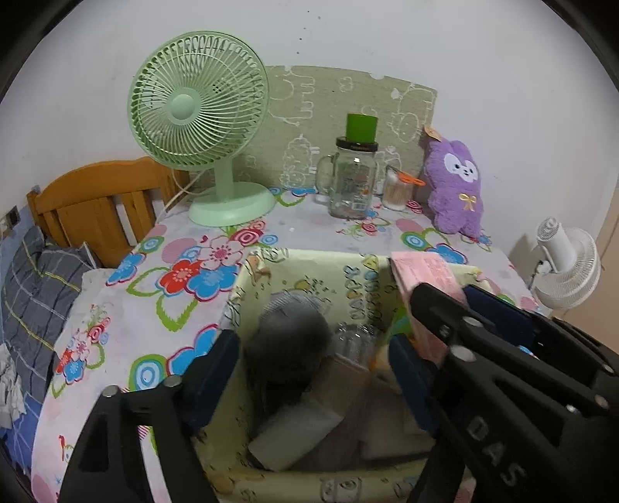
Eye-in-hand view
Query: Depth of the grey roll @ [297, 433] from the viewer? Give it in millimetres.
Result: 116
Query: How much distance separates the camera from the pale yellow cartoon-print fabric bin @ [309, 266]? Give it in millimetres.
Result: 169
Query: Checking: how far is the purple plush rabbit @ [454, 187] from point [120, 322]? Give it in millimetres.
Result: 581
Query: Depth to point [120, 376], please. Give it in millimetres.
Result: 166
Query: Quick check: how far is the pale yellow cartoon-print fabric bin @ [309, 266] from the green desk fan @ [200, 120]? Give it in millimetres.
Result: 245
